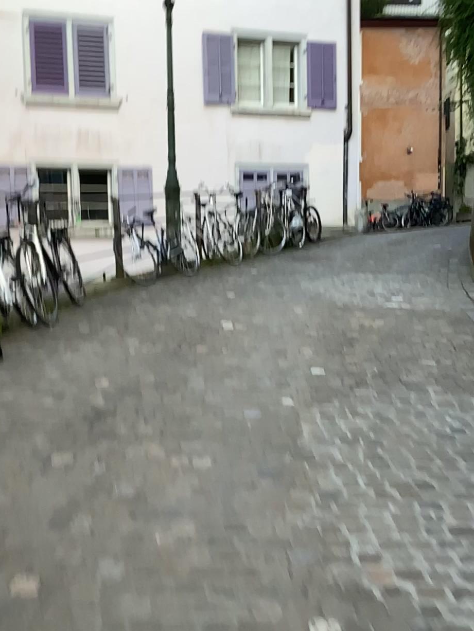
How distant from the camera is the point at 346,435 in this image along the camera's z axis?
3.81m

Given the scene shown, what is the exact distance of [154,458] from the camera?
3486 mm

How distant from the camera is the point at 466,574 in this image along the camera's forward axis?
2609 millimetres

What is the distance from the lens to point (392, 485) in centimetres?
326

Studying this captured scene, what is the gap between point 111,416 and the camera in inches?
157

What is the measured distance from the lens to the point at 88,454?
351cm

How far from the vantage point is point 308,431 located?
3.85 m

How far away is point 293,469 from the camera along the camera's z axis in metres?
3.40

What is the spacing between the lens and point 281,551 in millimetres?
2737
